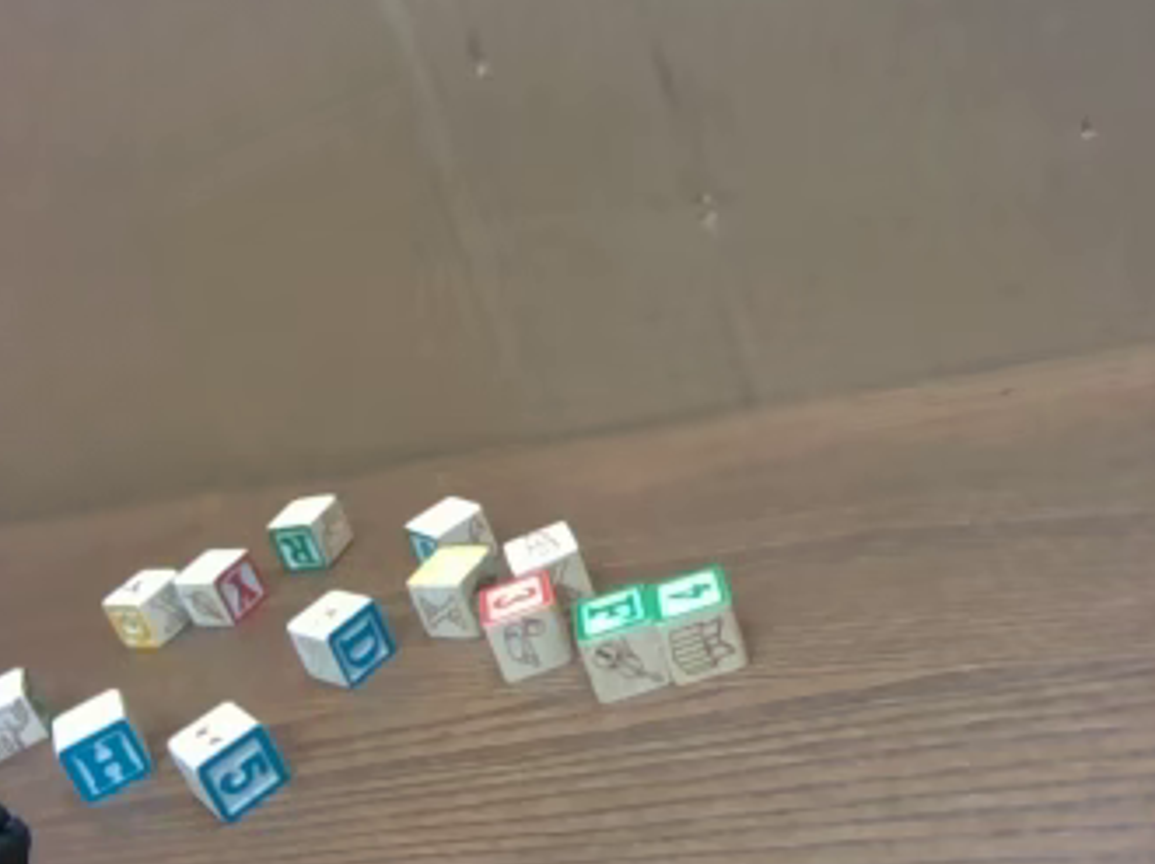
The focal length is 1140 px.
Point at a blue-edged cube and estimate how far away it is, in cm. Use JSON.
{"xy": [225, 757], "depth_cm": 44.0}
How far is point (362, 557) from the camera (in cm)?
63.2
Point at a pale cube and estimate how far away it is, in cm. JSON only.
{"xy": [519, 613], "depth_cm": 46.3}
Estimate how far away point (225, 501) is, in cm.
77.7
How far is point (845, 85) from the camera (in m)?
0.561
